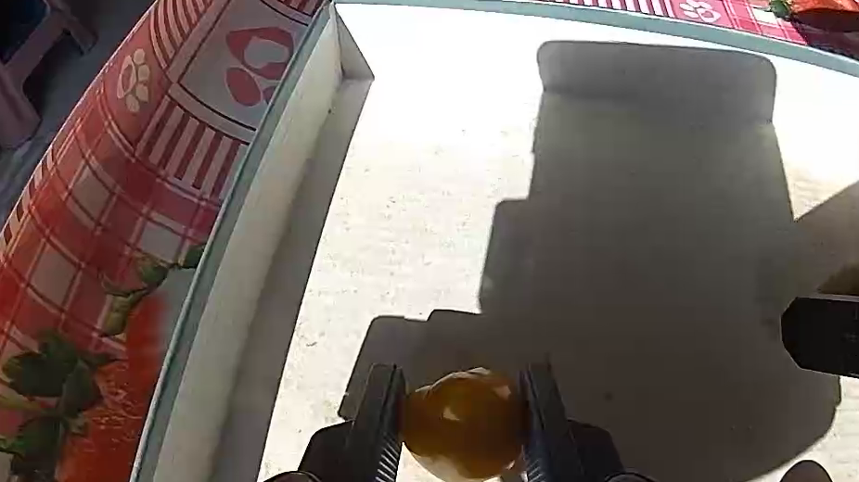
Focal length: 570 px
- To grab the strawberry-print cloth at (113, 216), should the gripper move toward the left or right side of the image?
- Left.
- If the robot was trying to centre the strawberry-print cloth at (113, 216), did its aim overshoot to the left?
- No.
